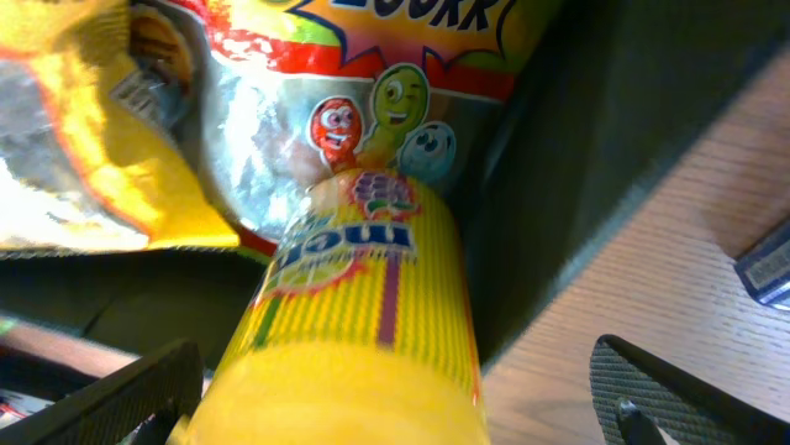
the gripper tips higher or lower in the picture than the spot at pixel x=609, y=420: higher
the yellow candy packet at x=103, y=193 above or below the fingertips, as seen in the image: above
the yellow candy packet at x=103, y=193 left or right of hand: left
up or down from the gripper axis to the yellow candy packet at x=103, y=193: up
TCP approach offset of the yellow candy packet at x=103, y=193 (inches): 0.9
